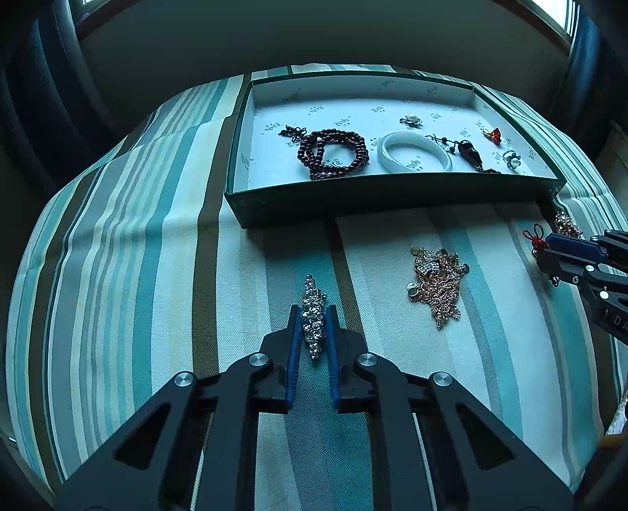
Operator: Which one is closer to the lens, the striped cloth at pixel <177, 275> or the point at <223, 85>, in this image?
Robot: the striped cloth at pixel <177, 275>
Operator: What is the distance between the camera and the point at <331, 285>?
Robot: 13.7cm
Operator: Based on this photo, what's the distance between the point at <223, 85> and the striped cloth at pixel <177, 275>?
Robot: 41.7cm
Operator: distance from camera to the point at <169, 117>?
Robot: 31.7cm
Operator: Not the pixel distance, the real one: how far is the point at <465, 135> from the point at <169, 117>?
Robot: 45.3cm
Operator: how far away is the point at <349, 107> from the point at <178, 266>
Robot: 24.3cm
